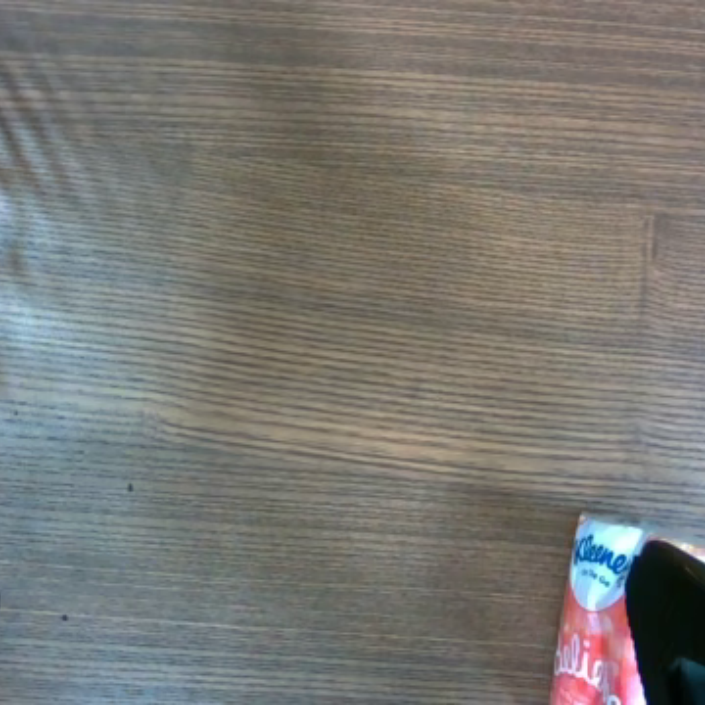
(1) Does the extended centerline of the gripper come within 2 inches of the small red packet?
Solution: No
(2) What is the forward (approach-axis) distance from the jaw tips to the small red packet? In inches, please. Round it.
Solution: 2 inches
